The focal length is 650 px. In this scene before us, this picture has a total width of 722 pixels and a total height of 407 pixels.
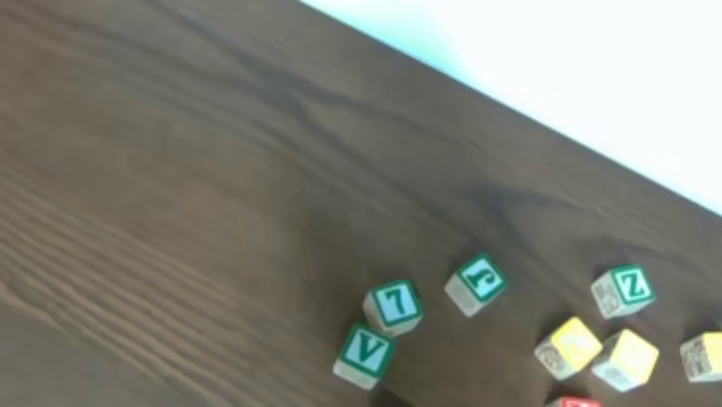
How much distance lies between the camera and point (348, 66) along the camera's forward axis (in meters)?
0.575

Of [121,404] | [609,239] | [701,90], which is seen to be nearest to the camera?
[121,404]

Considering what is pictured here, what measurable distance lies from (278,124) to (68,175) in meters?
0.164

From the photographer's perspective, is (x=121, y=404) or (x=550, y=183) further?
(x=550, y=183)

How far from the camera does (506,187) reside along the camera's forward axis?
541 millimetres

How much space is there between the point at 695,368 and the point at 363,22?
399 millimetres

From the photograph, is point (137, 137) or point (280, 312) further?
point (137, 137)

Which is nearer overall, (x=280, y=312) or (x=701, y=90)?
(x=280, y=312)

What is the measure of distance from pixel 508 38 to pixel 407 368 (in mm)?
279

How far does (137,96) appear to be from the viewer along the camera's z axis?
1.715 ft

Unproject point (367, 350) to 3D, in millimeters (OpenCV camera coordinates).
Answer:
(5, 97, 418)

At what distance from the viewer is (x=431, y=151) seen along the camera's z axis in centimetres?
54.5

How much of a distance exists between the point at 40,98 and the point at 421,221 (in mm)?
311

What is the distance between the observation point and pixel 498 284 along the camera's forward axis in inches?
18.08

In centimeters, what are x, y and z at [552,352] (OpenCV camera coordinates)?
(13.6, 10.6, 45.0)

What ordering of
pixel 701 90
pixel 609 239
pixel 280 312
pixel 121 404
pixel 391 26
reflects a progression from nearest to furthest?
pixel 121 404 → pixel 280 312 → pixel 701 90 → pixel 609 239 → pixel 391 26

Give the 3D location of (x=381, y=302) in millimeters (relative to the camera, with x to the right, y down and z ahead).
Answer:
(14, 68, 437)

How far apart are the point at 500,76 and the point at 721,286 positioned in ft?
0.841

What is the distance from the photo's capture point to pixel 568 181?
554mm

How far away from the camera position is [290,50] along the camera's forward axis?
57.3cm

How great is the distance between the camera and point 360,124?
546 mm

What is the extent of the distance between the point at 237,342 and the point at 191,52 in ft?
0.840

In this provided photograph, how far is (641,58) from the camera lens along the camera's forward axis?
49.2 cm
